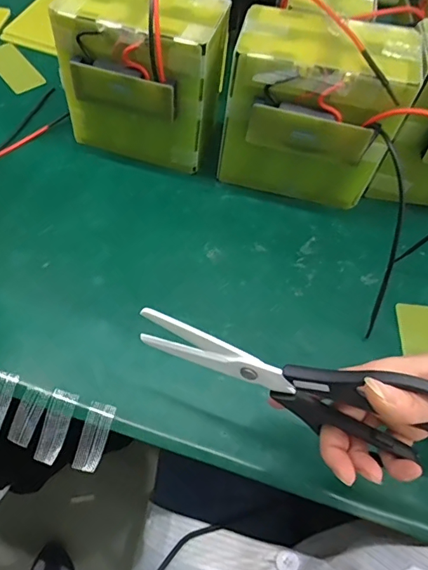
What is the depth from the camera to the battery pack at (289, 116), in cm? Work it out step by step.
Edge pixels: (232, 58), (420, 88)
Real span parallel to the image plane ≈ 17.0 cm
Apparent span = √((420 - 232)² + (88 - 58)²) = 190 px
Focal length ≈ 450 px
Distance = focal length × real span / apparent span = 450 × 17.0 / 190 = 40.3 cm
